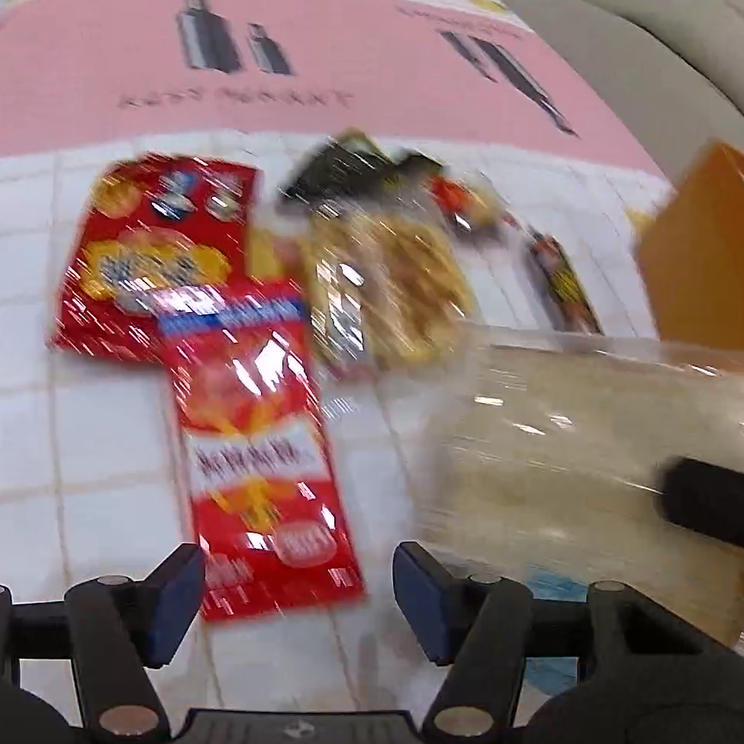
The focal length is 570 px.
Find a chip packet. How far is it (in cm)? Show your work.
Pixel: (258, 469)
Edge pixels: (184, 457), (324, 433)
Size in pixels = √((324 − 184)² + (457 − 433)²) = 142 px
Actual size ≈ 5.5 cm
Depth = focal length × actual size ÷ size in pixels = 570 × 5.5 ÷ 142 = 22.1 cm
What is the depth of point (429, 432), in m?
0.250
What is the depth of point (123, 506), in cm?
21.1
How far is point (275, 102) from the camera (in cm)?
34.5
